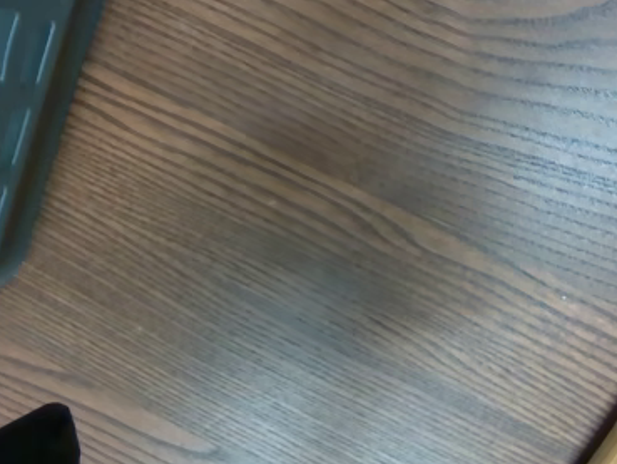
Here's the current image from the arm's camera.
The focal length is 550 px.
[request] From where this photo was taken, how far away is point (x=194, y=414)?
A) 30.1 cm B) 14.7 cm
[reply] A) 30.1 cm
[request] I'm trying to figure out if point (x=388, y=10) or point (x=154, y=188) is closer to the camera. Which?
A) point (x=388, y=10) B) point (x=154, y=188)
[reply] A) point (x=388, y=10)
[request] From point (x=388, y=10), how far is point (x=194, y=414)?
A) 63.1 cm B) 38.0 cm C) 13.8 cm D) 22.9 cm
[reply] D) 22.9 cm
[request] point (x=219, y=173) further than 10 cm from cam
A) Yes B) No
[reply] A) Yes
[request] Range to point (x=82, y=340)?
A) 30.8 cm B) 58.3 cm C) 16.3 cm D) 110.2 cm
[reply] A) 30.8 cm
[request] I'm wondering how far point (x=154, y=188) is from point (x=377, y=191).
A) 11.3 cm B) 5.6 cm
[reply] A) 11.3 cm
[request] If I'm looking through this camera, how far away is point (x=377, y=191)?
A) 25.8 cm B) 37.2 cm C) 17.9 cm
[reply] A) 25.8 cm
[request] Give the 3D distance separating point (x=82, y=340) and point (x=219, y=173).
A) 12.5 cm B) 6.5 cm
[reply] A) 12.5 cm
